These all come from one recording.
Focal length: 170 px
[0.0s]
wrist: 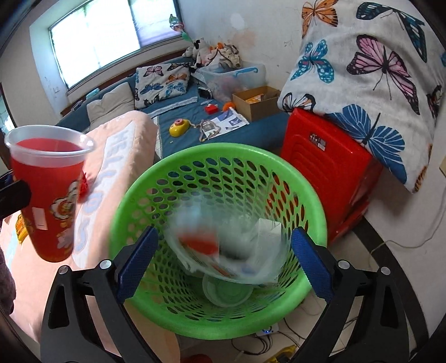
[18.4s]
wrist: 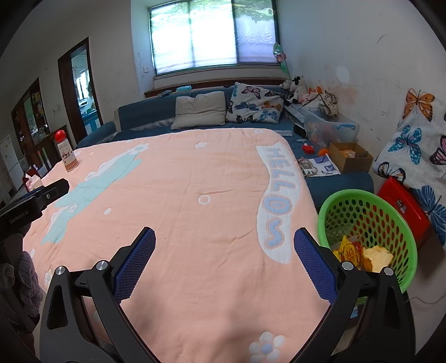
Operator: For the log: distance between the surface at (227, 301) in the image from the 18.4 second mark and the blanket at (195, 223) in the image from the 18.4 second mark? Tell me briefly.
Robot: 5.9 inches
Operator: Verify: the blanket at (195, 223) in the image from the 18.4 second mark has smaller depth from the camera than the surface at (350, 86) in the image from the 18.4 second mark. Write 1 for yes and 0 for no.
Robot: 1
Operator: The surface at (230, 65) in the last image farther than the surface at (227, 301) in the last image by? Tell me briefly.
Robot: Around 79.7 inches, I think.
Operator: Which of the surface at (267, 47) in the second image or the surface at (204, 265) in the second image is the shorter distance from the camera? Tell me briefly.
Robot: That would be the surface at (204, 265) in the second image.
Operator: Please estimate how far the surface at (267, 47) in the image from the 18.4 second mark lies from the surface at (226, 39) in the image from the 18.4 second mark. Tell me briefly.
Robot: Roughly 25.6 inches.
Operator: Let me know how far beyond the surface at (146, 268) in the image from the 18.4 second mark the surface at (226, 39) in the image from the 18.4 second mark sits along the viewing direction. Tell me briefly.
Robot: The surface at (226, 39) in the image from the 18.4 second mark sits 70.3 inches further back.
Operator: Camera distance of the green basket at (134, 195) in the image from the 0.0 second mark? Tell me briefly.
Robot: 9.1 inches from the camera.
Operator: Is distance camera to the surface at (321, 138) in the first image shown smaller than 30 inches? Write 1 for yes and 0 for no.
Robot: 1
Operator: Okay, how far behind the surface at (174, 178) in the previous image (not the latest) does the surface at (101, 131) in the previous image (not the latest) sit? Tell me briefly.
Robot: 6.8 inches, approximately.
